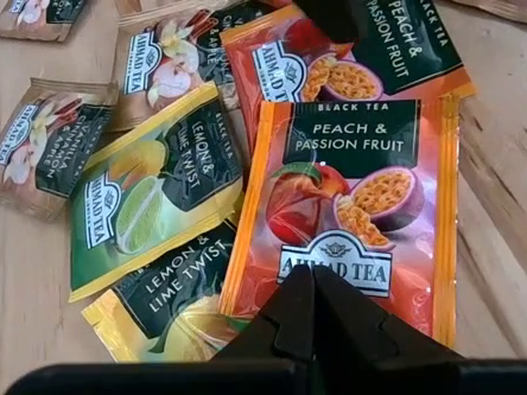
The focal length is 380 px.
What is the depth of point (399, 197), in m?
0.098
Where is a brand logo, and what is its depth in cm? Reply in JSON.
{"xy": [331, 252], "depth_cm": 9.8}
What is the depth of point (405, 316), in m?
0.090
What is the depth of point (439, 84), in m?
0.108
